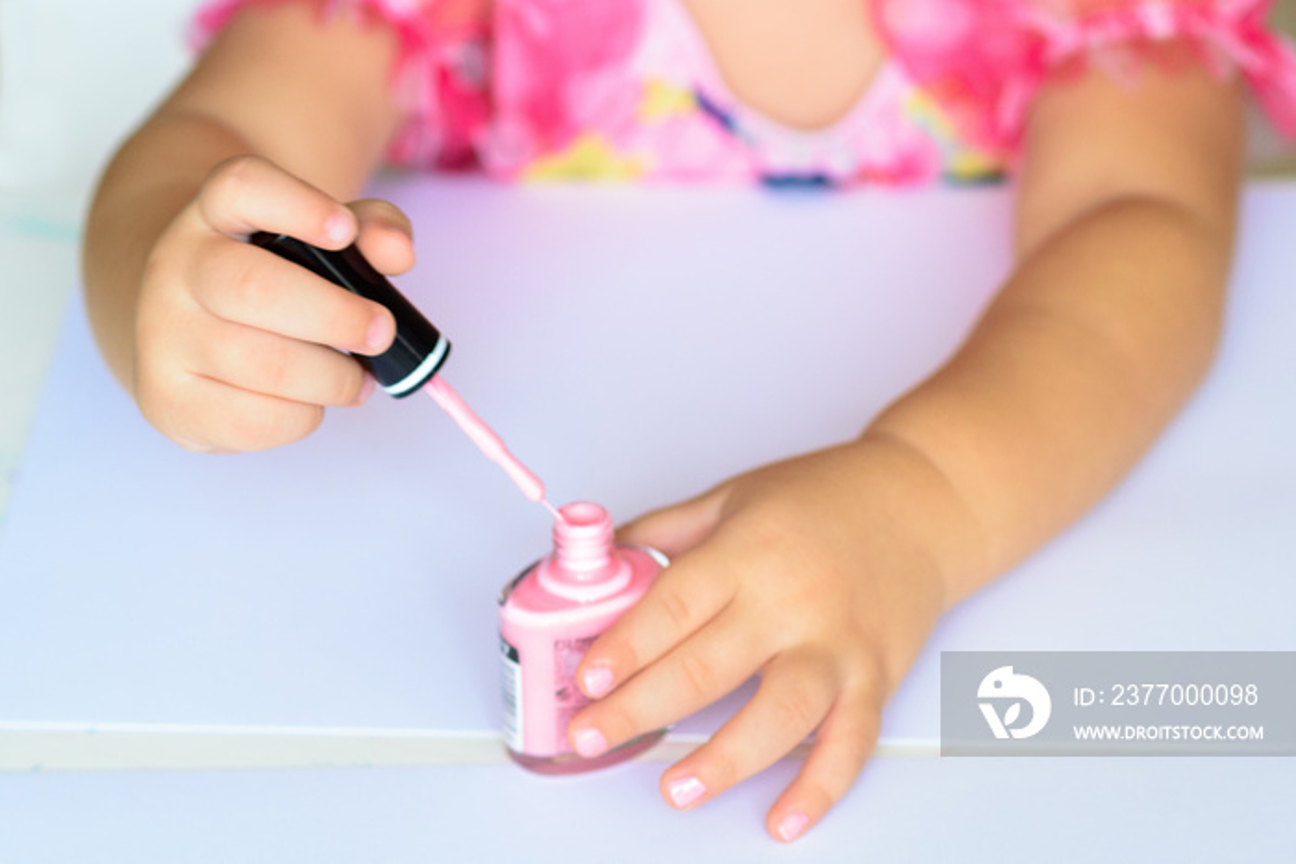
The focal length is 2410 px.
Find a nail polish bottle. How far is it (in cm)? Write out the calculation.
Position in the image: (565, 635)
Edge pixels: (534, 770), (595, 504)
Apparent size = √((595 − 534)² + (770 − 504)²) = 273 px
Real size ≈ 4.9 cm
Depth = focal length × real size / apparent size = 2410 × 4.9 / 273 = 43.3 cm
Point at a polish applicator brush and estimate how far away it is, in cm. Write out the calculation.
Position in the image: (404, 350)
Edge pixels: (267, 232), (560, 517)
Apparent size = √((560 − 267)² + (517 − 232)²) = 409 px
Real size ≈ 7.2 cm
Depth = focal length × real size / apparent size = 2410 × 7.2 / 409 = 42.4 cm
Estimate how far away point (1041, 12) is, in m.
0.608
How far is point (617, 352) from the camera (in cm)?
55.6
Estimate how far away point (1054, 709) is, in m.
0.450
